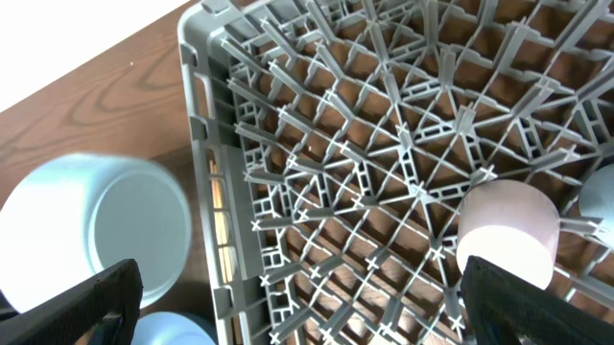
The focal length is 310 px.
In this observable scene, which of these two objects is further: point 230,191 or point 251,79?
point 251,79

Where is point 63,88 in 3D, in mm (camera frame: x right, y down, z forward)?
(-477, -163, 612)

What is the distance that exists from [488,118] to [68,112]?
0.706m

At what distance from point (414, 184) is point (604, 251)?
16.5 cm

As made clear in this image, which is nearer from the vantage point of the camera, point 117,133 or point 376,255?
point 376,255

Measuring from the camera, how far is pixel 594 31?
0.286 metres

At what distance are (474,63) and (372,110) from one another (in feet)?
0.374

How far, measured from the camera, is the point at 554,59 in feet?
0.956

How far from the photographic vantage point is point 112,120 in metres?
0.545

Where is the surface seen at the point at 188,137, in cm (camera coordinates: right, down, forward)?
(-17.6, -5.1, 47.4)

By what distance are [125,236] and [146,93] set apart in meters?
0.405

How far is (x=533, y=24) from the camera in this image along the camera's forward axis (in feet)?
1.001

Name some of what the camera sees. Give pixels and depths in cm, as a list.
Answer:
- pink cup [507,230]: 20.9 cm
- bowl [96,239]: 16.8 cm

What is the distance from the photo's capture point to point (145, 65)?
530 millimetres

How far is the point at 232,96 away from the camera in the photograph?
43.4 centimetres

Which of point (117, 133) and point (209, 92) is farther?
point (117, 133)

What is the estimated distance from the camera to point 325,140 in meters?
0.380

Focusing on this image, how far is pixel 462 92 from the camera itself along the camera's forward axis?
1.048 feet
